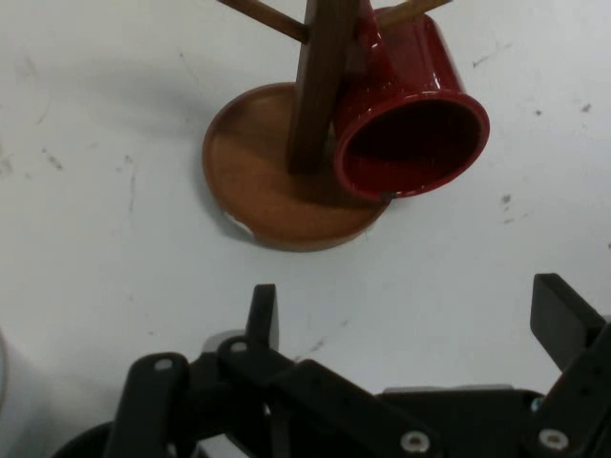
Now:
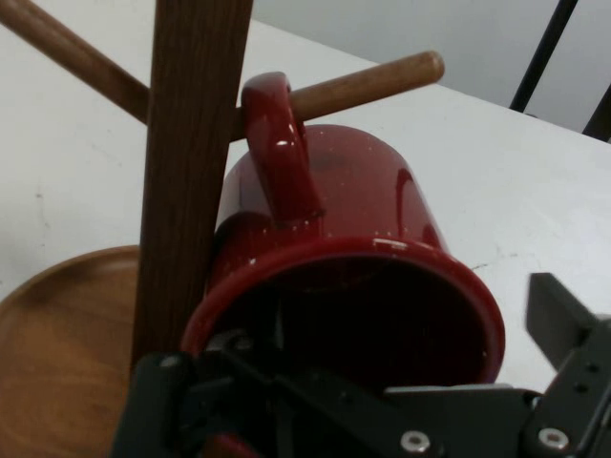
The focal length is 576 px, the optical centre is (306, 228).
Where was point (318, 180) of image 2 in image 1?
[388, 56]
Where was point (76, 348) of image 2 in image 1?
[250, 154]
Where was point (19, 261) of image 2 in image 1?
[188, 104]
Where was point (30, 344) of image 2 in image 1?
[226, 156]
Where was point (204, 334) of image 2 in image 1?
[343, 144]
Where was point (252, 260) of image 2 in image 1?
[365, 109]
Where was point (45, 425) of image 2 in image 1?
[251, 195]
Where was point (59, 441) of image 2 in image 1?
[261, 202]
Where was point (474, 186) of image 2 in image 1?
out of view
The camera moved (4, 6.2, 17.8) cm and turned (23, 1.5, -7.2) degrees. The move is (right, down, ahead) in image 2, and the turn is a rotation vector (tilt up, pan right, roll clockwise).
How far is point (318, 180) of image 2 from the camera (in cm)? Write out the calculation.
Match in image 1: (388, 56)
Lens distortion: small
Without the rotation = (388, 56) rotated by (-23, -1.5, 7.2) degrees = (376, 302)
Disparity in y = 302 − 180 = 122 px
Pixels from centre = 302 − 228 = 74 px
Depth = (focal length × move down − pixels from centre × move ahead) / disparity = (576 × 6.2 − 74 × 17.8) / 122 = (3571.2 − 1317.2) / 122 = 2254 / 122 = 18.5 cm
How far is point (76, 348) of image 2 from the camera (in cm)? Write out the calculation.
Match in image 1: (250, 154)
Lens distortion: small
Without the rotation = (250, 154) rotated by (-23, -1.5, 7.2) degrees = (228, 381)
Disparity in x = 228 − 76 = 152 px
Pixels from centre = 228 − 306 = -78 px
Depth = (focal length × move right − pixels from centre × move ahead) / disparity = (576 × 4 − (-78) × 17.8) / 152 = (2304 − (-1388.4)) / 152 = 3692.4 / 152 = 24.3 cm
